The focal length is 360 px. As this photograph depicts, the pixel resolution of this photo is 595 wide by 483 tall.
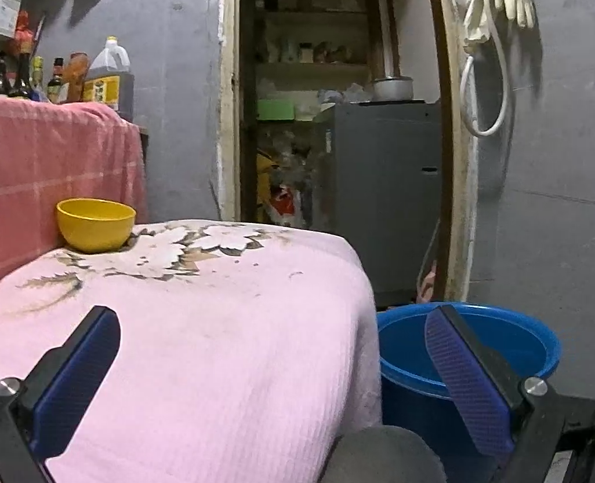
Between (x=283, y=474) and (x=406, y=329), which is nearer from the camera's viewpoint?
(x=283, y=474)

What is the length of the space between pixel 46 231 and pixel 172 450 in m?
0.46

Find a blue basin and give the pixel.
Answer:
(507, 350)

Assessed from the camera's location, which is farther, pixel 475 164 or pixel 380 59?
pixel 380 59

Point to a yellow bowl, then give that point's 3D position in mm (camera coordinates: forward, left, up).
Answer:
(95,225), at (468, 297, 19)

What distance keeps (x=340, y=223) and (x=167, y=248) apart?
908mm

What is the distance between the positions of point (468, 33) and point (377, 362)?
0.86m

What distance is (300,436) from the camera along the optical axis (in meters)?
0.20

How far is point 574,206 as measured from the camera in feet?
2.11

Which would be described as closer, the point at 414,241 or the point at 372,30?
the point at 414,241

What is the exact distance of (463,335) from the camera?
94mm

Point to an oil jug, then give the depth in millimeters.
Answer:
[108, 74], 718 millimeters

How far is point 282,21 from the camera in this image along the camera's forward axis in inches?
78.06

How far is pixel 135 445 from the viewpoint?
0.16 m

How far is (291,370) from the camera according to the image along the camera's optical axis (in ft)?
0.82

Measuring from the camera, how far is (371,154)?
51.21 inches

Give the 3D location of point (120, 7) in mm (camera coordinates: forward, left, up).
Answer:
(802, 522, 699)

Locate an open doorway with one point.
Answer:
(333, 100)

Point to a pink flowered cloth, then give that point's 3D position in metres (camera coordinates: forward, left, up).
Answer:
(215,332), at (0.282, 0.066, -0.076)

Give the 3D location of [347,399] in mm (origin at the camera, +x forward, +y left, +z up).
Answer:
(256, -40, -123)

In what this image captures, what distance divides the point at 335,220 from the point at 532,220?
727 mm

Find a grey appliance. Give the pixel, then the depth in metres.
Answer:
(385, 194), 1.338 metres

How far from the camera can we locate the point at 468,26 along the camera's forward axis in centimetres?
74.5
